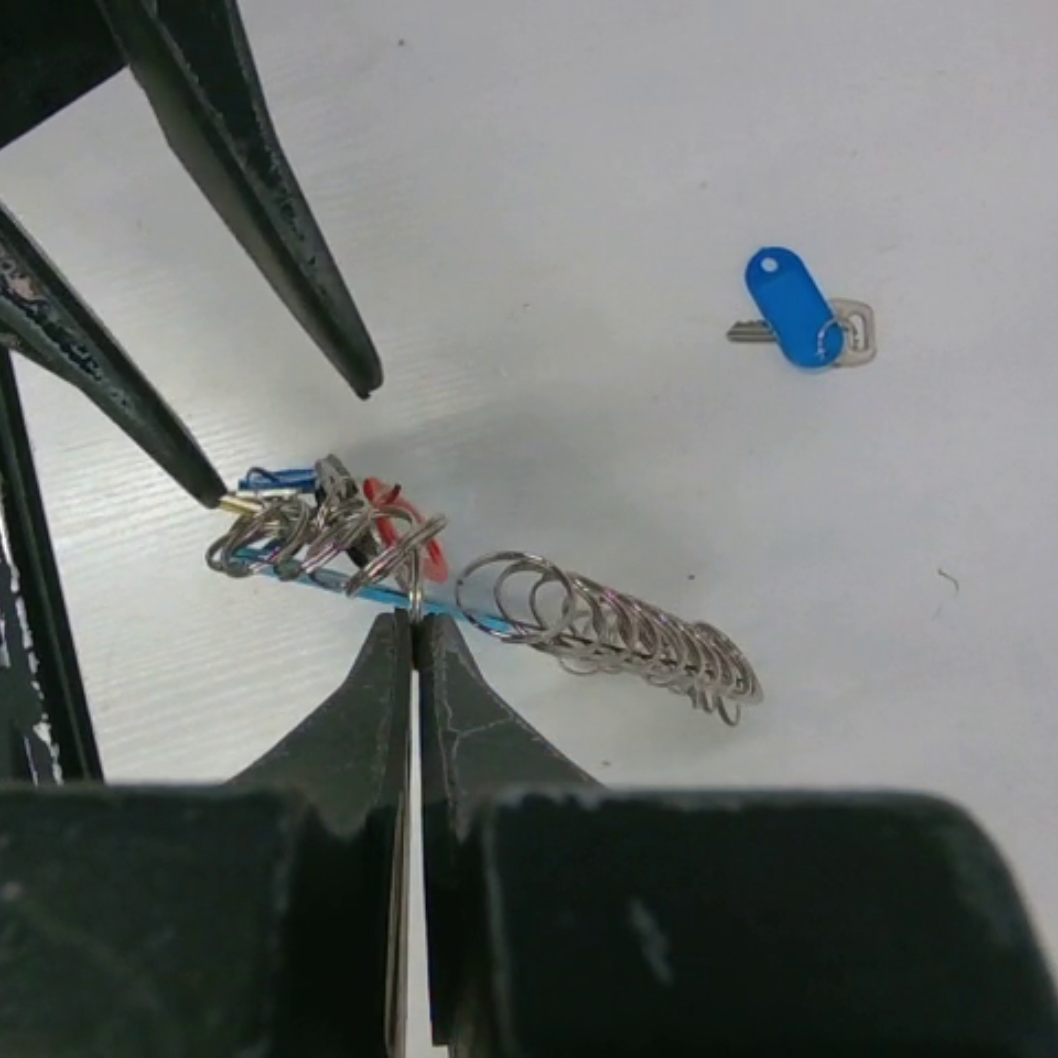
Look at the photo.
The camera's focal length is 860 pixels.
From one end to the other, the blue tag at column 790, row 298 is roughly 2 inches.
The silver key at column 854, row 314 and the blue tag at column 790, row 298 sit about 1 inch from each other.
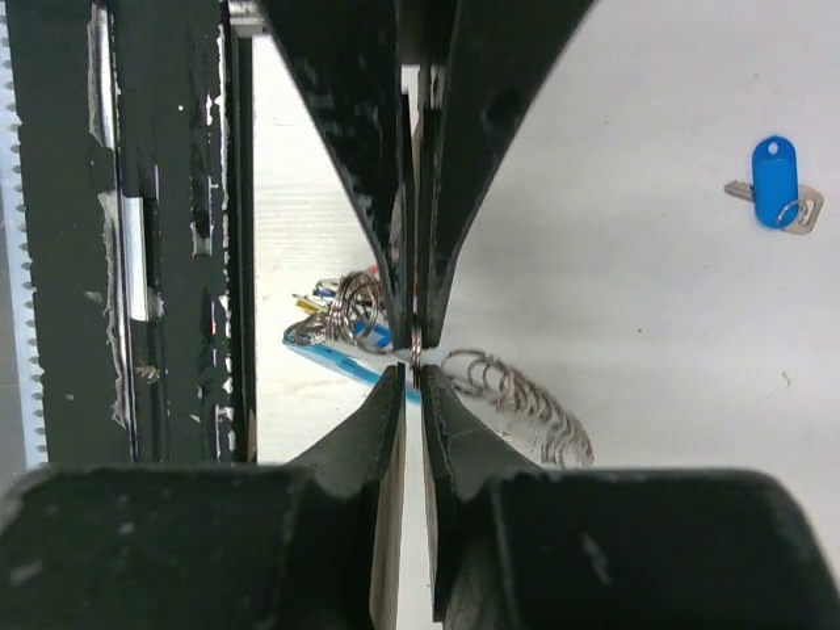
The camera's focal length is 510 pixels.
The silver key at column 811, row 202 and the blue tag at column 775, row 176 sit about 1 inch from each other.
